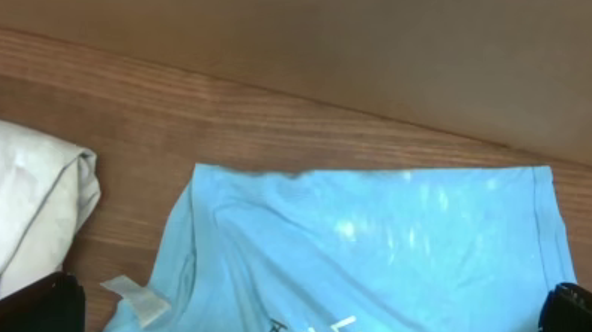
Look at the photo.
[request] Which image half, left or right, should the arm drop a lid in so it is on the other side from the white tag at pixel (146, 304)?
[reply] Right
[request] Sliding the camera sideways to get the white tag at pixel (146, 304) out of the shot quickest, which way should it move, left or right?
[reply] Right
